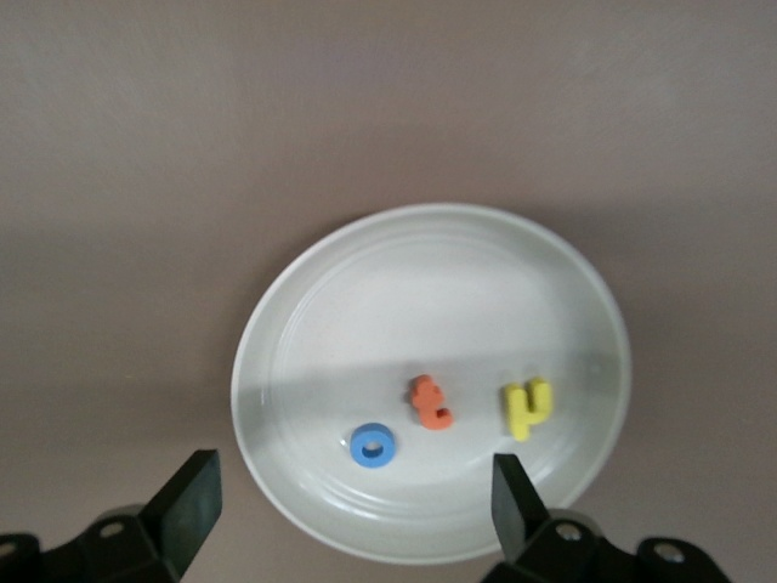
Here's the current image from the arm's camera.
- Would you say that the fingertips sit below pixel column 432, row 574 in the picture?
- no
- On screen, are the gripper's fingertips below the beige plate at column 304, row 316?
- yes
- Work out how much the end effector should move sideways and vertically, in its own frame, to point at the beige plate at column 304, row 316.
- 3.2 cm to the left, then 4.0 cm up
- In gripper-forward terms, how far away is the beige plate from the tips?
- 7.8 cm
